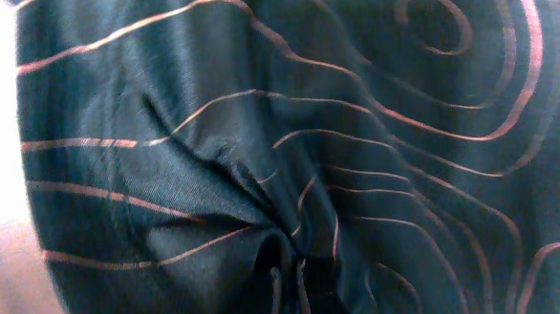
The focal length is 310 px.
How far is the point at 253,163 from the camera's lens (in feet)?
0.296

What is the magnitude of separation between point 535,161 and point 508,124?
0.70 inches

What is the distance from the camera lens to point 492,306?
0.111m

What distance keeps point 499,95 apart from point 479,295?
7.1cm

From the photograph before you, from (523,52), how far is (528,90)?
0.013 metres

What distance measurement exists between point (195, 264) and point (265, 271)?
0.078 feet

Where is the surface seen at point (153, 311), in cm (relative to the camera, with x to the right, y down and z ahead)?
(-3.7, 4.5, 9.0)

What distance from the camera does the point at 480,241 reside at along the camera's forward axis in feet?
0.347

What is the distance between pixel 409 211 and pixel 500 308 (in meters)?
0.056

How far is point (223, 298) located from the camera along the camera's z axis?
0.295ft

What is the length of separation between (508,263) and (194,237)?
0.362 ft

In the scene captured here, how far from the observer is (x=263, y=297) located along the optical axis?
6.5 centimetres

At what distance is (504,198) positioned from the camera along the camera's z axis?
0.346ft

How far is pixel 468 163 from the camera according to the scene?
10.3 cm

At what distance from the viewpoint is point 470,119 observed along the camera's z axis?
0.101 metres

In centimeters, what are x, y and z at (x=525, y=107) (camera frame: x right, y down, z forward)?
(8.4, -1.7, 10.3)

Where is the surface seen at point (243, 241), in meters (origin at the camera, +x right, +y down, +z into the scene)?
(-0.011, 0.025, 0.090)

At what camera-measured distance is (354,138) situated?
9.6 cm
